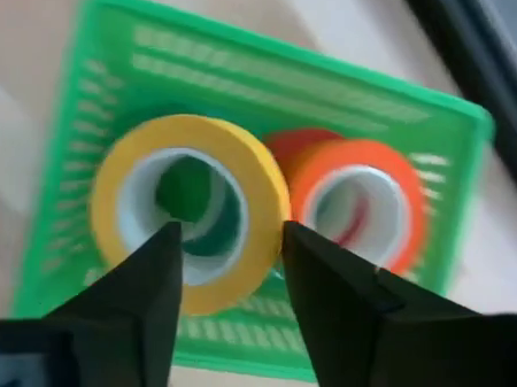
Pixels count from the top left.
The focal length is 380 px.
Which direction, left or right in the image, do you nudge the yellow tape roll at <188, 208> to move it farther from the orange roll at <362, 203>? left
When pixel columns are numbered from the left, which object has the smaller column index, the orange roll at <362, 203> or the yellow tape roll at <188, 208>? the yellow tape roll
